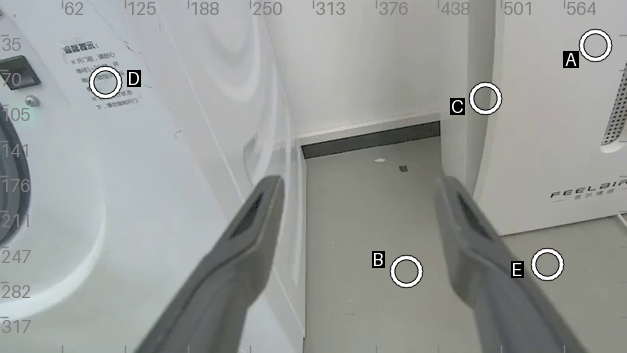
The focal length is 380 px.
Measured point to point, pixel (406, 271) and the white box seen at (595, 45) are 0.43m apart.
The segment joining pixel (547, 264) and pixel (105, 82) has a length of 0.64m.
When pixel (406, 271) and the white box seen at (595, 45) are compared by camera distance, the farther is pixel (406, 271).
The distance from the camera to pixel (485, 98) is 0.49m.
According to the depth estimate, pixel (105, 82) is 0.26m from the camera.
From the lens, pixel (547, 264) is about 0.58m away.
